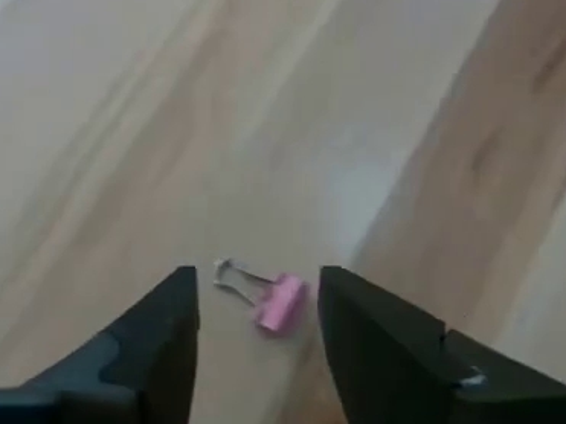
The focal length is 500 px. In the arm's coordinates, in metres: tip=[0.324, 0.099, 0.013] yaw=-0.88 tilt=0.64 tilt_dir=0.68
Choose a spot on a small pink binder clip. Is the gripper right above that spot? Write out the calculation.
Small pink binder clip: pixel (278, 302)
Where the gripper would land: (259, 304)
Error right in the picture ~ 0.004 m
Error up in the picture ~ 0.000 m
Picture right, in the arm's axes = (cos(yaw), sin(yaw)) = (cos(-0.88), sin(-0.88)) = (0.637, -0.771)
Picture up, in the arm's axes = (-sin(yaw), cos(yaw)) = (0.771, 0.637)
Move = error right * picture right + error up * picture up = 0.004 * (0.637, -0.771) + 0.000 * (0.771, 0.637) = (0.003, -0.003) m
Target = tip + move = (0.324, 0.099) + (0.003, -0.003) = (0.327, 0.096) m
Length of the move = sqrt(0.003**2 + (-0.003)**2) = 0.004 m
Lined up (within 0.02 m)? 0.004 < 0.02, so yes
